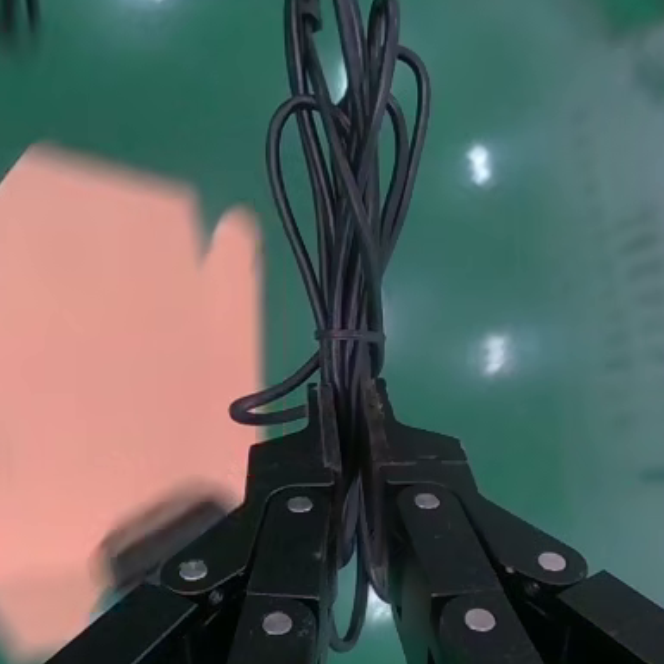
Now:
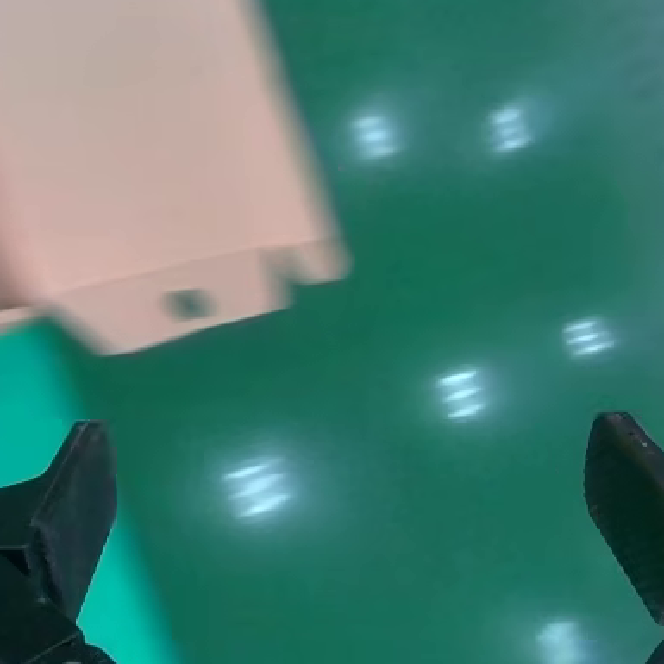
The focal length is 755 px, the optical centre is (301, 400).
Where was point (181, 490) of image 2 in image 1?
out of view
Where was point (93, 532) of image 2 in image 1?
on the gripper
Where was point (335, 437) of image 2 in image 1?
out of view
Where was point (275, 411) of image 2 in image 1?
out of view
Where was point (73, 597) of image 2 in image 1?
on the gripper
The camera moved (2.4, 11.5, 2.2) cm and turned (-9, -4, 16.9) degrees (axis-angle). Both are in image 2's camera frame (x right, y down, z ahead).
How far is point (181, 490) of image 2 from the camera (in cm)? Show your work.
Same point in image 1: out of view, so can't triangulate
Estimated depth ≈ 53.1 cm
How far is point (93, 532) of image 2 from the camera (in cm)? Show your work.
Same point in image 1: it moves with the camera, so can't triangulate
Estimated depth ≈ 13.3 cm
